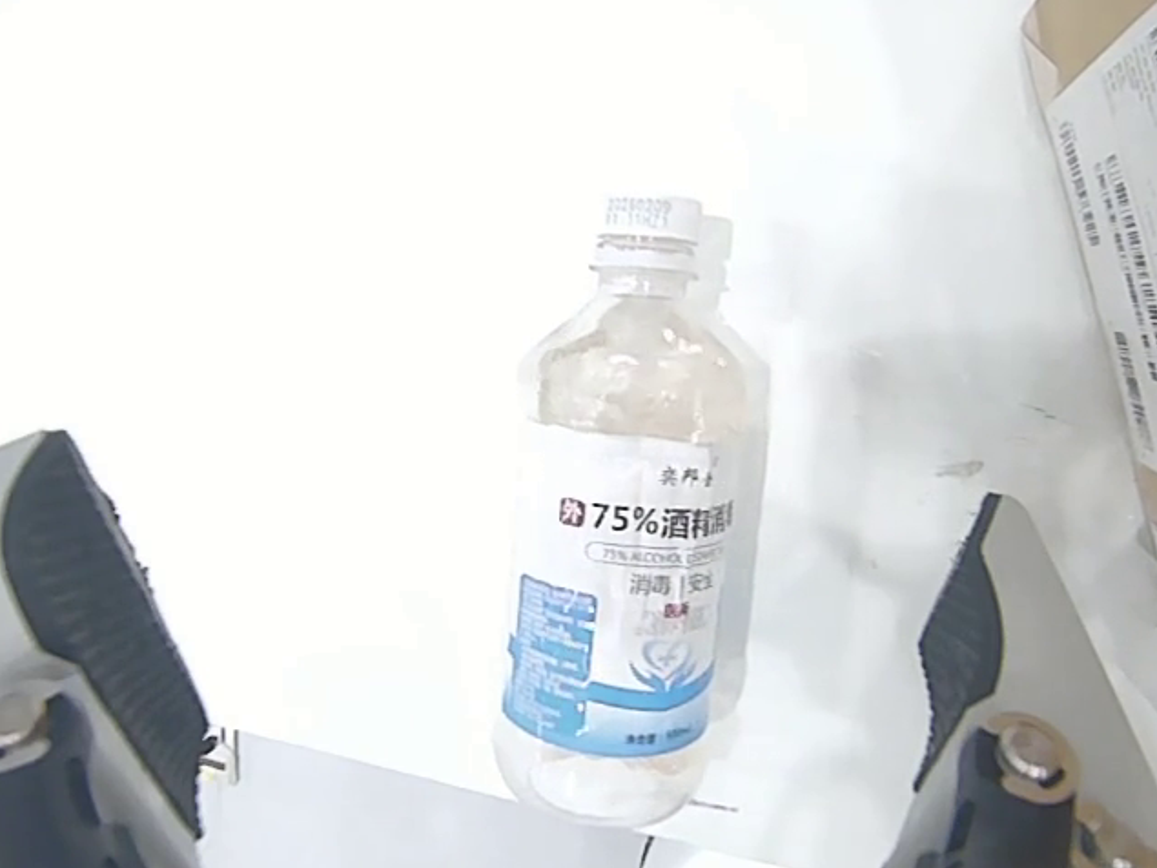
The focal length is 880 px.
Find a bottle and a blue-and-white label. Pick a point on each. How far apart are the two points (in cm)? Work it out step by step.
Bottle: pixel (634, 394), depth ~ 23.1 cm
Blue-and-white label: pixel (618, 522), depth ~ 23.0 cm
Gap in the image plane ~ 3.4 cm
Depth gap = 23.1 - 23.0 = 0.1 cm
Total distance = sqrt(gap in the image plane**2 + depth gap**2) = sqrt(3.4**2 + 0.1**2) = 3.4 cm
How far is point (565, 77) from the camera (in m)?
0.277
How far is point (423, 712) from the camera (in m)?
0.332
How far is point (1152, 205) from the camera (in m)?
0.166
